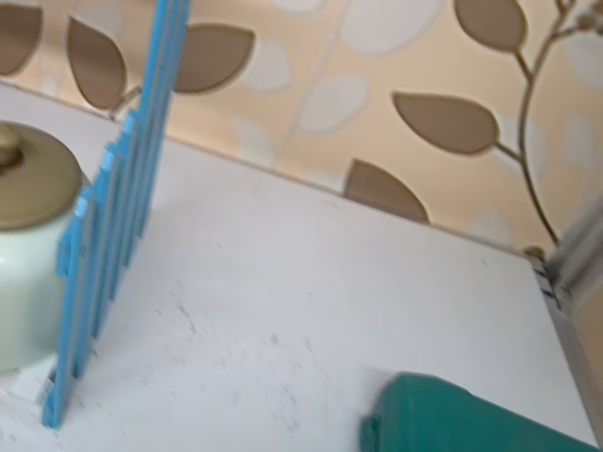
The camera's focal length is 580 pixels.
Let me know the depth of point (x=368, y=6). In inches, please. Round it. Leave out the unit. 23
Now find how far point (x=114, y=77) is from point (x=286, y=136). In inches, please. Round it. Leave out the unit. 8
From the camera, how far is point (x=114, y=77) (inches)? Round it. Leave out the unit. 24
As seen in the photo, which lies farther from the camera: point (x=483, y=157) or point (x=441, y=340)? point (x=483, y=157)
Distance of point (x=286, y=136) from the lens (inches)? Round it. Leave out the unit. 26
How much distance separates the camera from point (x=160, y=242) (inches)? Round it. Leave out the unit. 20
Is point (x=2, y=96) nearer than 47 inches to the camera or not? Yes.
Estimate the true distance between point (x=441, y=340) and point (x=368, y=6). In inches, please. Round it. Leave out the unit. 11
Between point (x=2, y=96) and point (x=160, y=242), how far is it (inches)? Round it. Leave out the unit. 10
